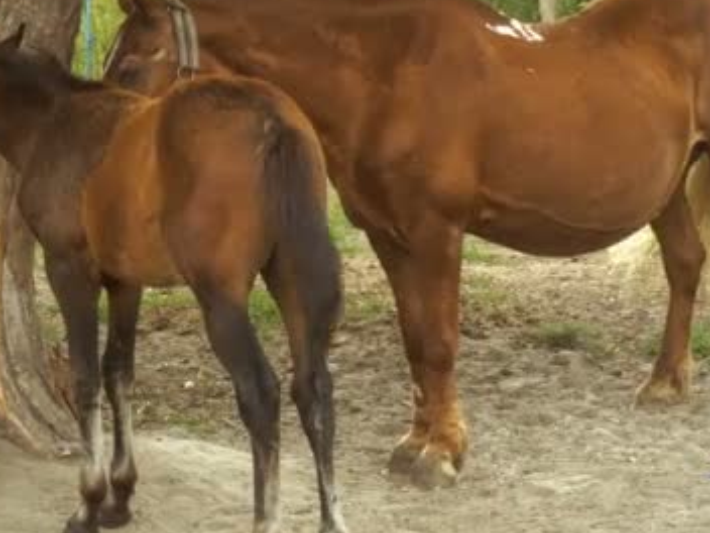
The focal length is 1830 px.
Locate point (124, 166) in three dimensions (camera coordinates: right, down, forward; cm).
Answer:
(-70, -30, 554)

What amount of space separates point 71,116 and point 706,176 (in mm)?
3661

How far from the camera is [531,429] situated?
7774mm

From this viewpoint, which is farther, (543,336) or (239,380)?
(543,336)

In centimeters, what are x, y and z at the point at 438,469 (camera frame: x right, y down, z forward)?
(32, 77, 689)

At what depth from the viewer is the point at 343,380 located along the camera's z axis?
28.6 ft

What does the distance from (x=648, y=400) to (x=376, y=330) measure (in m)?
2.03

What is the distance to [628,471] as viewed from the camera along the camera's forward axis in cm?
701

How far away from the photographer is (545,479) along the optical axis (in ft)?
22.8

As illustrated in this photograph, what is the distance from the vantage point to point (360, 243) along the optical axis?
12.7 m

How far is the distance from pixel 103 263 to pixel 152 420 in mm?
2339

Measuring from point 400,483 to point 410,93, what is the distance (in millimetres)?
1481

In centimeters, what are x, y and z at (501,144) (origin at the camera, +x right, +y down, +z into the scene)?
(58, -48, 720)

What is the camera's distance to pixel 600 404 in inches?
323

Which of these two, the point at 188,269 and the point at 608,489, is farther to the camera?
the point at 608,489

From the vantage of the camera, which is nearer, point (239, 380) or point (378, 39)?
point (239, 380)

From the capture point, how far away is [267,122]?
529 cm

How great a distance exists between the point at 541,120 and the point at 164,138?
7.67 feet

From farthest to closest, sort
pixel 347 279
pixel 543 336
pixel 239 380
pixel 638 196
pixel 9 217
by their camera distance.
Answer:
1. pixel 347 279
2. pixel 543 336
3. pixel 638 196
4. pixel 9 217
5. pixel 239 380

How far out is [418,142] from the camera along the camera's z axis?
6.92m

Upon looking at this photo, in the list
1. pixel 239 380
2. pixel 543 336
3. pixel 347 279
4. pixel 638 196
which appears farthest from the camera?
pixel 347 279

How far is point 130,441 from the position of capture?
596 cm

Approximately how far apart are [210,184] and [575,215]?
2.66 m
